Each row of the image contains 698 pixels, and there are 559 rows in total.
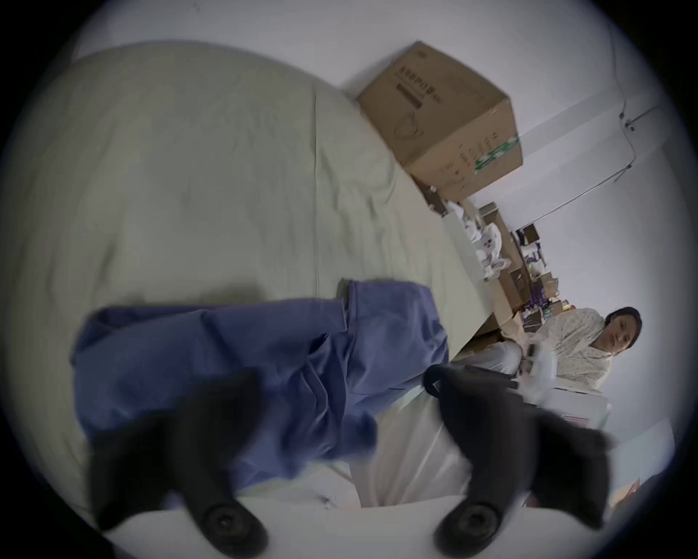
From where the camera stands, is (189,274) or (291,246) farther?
(291,246)

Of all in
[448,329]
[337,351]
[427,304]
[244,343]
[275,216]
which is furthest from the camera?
[448,329]

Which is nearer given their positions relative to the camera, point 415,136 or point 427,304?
point 427,304

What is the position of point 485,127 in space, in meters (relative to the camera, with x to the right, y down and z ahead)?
(0.472, -0.529, 0.478)

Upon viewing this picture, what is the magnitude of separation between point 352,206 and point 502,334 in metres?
1.192

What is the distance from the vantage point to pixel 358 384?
0.599 ft

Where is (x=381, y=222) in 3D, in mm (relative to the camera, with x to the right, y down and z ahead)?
(62, -111, 381)

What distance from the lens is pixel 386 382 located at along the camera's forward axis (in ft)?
0.655

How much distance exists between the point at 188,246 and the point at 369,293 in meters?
0.201

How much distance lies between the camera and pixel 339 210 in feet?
1.018

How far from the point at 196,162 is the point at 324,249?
0.660 feet

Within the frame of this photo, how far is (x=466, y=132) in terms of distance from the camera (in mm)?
509

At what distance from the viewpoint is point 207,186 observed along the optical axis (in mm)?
181

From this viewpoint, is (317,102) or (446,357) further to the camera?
(317,102)

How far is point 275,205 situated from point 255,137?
5.72 inches

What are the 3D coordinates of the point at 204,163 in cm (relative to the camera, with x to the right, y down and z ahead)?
(-17.5, -14.2, 18.4)

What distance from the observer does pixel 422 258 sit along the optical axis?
44.5 cm

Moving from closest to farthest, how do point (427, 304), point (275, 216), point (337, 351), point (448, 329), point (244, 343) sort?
point (244, 343) → point (337, 351) → point (275, 216) → point (427, 304) → point (448, 329)

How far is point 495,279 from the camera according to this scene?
106.7 cm

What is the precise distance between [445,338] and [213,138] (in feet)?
1.466

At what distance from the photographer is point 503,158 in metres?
0.647

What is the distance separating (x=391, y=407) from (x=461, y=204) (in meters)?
1.138

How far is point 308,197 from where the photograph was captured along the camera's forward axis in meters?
0.278
